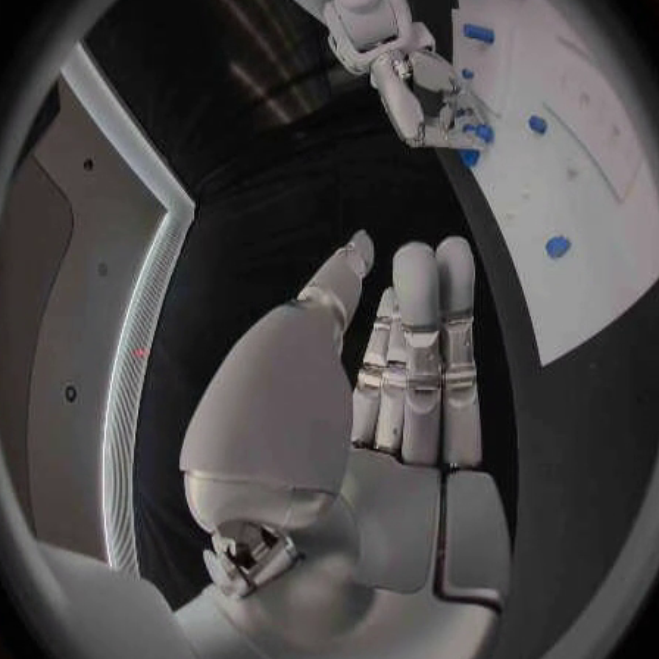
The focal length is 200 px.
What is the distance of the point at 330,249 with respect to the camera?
0.903m

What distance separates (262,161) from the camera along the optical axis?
127.2 centimetres

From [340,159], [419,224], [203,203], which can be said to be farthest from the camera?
[203,203]

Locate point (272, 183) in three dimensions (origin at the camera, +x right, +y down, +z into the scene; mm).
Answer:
(-399, -818, 1230)

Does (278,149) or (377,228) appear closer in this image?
(377,228)

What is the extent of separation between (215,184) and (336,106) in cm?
106.5

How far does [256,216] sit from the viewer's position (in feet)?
3.774

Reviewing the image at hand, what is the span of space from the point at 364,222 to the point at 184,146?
141.8cm

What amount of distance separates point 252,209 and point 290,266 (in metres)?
0.576

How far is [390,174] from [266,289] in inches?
33.04

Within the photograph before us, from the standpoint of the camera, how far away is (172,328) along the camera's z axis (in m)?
1.058

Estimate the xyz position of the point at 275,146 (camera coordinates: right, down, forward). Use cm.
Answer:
(-39.6, -106.3, 119.7)

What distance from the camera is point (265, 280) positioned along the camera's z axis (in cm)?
95.4

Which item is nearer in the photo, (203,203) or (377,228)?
(377,228)

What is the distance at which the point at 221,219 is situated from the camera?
1.276 m

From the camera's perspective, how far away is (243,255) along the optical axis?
1065 mm

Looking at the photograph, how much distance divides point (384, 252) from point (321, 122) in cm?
95.0

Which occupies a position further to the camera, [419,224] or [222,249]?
[222,249]

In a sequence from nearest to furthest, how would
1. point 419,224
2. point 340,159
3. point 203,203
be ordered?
1. point 419,224
2. point 340,159
3. point 203,203

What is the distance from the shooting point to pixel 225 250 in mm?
1131

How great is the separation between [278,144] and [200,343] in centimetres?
119.8

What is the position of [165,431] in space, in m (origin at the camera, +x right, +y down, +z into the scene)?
(-0.893, 0.439, 0.816)

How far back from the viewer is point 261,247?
103.9 cm
